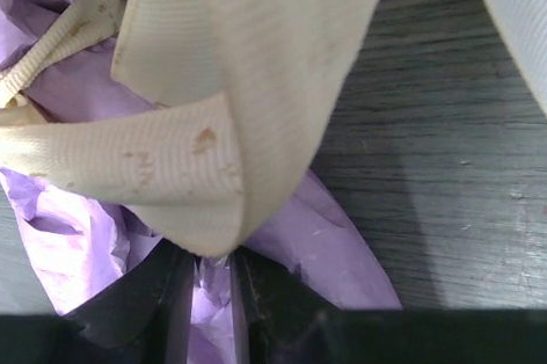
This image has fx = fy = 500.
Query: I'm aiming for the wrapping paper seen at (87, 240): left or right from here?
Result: left
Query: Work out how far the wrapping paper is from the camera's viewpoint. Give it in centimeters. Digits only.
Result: 13.8
